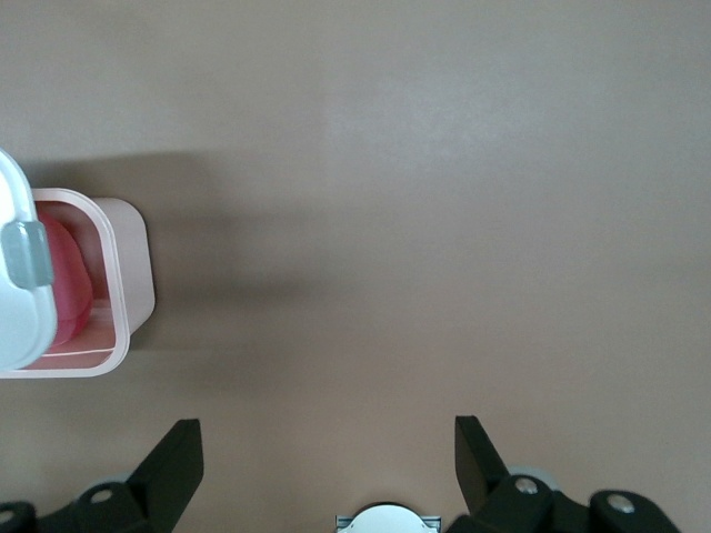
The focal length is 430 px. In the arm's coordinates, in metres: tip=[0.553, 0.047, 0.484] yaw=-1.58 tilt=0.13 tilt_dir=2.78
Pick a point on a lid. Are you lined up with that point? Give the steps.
Lid: at (19, 300)
Spot straight below the gripper: (361, 232)
Gap right in the picture ≈ -0.332 m
Gap up in the picture ≈ -0.027 m
Picture right, in the arm's axes = (cos(yaw), sin(yaw)) = (cos(-1.58), sin(-1.58)) = (-0.009, -1.000)
Picture up, in the arm's axes = (-sin(yaw), cos(yaw)) = (1.000, -0.009)
Move = gap right * picture right + gap up * picture up = -0.332 * (-0.009, -1.000) + (-0.027) * (1.000, -0.009) = (-0.024, 0.332) m
New position = tip + move = (0.553, 0.047) + (-0.024, 0.332) = (0.529, 0.379) m
Distance to move = sqrt((-0.024)^2 + 0.332^2) = 0.333 m
Lined up (within 0.02 m)? 0.333 >= 0.02, so no
